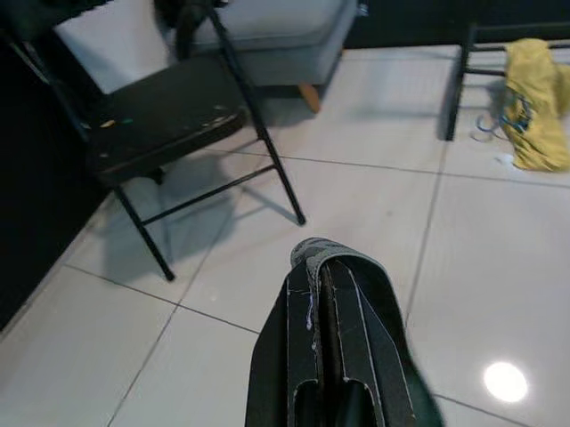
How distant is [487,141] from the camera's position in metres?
1.004

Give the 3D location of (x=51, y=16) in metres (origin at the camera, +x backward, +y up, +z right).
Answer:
(-0.776, 0.416, -0.507)

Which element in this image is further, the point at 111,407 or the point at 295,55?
the point at 295,55

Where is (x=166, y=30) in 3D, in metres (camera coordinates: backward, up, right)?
(-1.164, 0.580, -0.392)

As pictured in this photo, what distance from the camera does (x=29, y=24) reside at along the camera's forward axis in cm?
77.1

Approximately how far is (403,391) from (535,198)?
0.990 metres

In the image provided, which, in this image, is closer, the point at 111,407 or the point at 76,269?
the point at 111,407

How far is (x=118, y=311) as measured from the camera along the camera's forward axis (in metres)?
0.958

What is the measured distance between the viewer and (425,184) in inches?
38.12

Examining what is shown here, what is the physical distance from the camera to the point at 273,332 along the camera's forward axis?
0.257ft

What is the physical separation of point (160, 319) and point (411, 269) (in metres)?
0.623

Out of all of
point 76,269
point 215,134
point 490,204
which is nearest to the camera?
point 215,134

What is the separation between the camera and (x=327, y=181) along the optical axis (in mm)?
1052

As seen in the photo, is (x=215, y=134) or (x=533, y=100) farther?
(x=533, y=100)

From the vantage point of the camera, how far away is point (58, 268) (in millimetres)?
1104

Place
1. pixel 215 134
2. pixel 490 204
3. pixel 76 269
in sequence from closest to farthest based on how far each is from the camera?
pixel 215 134, pixel 490 204, pixel 76 269

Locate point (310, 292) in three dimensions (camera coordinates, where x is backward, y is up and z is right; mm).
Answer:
(-84, -18, 5)

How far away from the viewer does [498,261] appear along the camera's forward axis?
80.8 centimetres

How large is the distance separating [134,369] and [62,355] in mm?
222

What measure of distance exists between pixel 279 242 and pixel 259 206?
0.145 m

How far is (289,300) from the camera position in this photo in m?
0.083

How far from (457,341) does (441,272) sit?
0.499 feet

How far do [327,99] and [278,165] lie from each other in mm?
486
